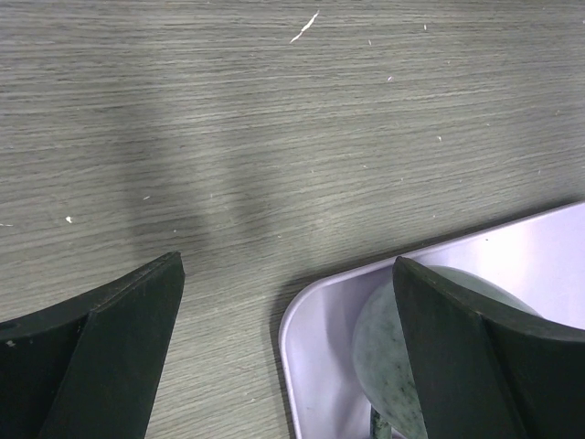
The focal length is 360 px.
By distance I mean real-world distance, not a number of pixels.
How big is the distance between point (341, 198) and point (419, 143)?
6.7 centimetres

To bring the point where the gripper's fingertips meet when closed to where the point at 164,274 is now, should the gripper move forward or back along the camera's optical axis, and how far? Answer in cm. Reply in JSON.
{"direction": "back", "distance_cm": 2.3}

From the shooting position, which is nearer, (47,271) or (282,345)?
(47,271)

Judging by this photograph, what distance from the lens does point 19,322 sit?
78 millimetres

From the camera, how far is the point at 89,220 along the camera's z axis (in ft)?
0.569

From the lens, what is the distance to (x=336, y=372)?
23.2 centimetres

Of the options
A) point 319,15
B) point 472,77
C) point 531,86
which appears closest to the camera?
point 319,15

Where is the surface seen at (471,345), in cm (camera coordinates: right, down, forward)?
(4.3, 3.0, 8.5)

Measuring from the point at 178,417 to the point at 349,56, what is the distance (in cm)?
23.0

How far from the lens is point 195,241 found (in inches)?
7.58

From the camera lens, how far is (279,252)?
21.0 centimetres

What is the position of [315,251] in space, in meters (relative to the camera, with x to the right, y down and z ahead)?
(0.014, 0.018, 0.218)

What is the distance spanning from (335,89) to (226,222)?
0.100 m

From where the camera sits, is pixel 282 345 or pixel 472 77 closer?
pixel 282 345

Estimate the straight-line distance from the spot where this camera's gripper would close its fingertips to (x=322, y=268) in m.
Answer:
0.076

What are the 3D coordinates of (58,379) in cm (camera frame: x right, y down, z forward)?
(-4.6, 3.1, 6.9)

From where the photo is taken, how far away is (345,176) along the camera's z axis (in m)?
0.219

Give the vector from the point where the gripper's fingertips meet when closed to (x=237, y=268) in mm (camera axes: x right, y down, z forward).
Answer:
(-29, 10, 53)

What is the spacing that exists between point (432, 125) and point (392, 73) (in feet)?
0.146

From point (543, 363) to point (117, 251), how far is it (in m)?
0.177

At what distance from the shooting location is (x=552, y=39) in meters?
0.265

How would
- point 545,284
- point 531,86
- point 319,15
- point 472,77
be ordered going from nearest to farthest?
point 319,15
point 472,77
point 531,86
point 545,284

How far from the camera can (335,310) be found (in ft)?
0.740

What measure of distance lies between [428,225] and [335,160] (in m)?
0.084

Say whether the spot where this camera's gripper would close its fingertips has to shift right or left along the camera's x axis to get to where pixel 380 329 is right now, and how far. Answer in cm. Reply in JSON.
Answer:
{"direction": "right", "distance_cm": 4.8}

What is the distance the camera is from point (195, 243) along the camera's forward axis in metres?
0.193

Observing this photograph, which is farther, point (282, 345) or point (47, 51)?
point (282, 345)
